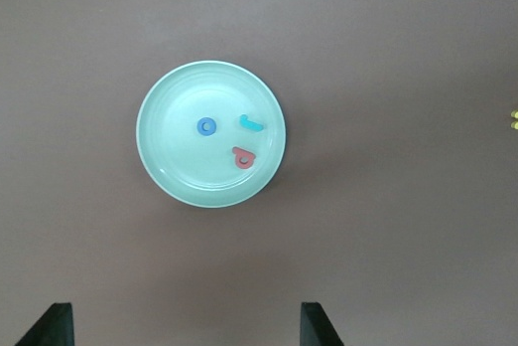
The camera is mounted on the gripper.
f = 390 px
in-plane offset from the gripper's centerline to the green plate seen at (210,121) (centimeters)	1 to the right, 9 up
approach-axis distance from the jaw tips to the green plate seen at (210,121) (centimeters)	37
